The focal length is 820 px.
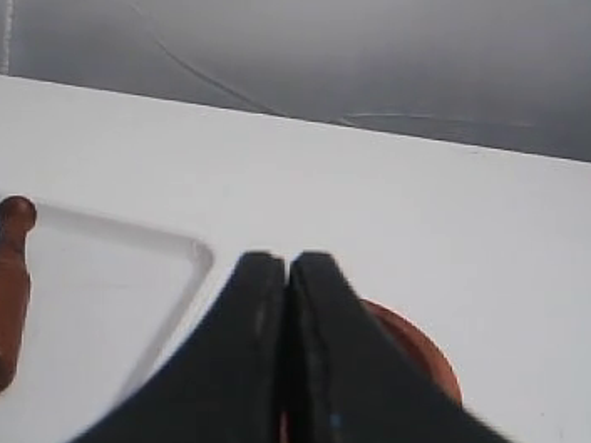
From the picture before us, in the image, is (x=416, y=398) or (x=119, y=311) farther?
(x=119, y=311)

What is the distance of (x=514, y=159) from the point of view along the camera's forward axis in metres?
0.70

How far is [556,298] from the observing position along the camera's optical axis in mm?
531

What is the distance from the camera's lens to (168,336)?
0.45m

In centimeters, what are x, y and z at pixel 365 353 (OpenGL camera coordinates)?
(0.7, -1.4, -8.9)

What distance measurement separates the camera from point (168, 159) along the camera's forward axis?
0.62m

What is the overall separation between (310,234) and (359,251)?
3.4 cm

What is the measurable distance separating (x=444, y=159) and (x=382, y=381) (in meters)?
0.62

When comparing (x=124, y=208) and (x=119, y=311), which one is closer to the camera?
(x=119, y=311)

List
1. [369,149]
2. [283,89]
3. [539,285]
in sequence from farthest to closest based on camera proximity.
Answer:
[283,89]
[369,149]
[539,285]

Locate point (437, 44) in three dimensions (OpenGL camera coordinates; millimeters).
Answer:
(134, 166, -765)

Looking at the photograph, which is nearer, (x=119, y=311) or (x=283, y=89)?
(x=119, y=311)

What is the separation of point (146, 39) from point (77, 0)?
0.07 m

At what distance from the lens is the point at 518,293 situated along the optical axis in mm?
531

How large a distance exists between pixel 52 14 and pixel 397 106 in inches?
13.62

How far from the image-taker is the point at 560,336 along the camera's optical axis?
1.632ft

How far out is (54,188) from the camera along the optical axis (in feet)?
1.86

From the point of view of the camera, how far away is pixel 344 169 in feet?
2.13

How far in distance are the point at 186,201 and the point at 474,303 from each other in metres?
0.20

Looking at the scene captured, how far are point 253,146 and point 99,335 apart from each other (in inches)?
10.18

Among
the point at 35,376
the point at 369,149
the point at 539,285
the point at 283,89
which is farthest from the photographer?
the point at 283,89

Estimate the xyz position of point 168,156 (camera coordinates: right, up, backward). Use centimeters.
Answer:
(-9.8, 5.0, -62.9)

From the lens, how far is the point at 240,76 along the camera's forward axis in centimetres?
79.5
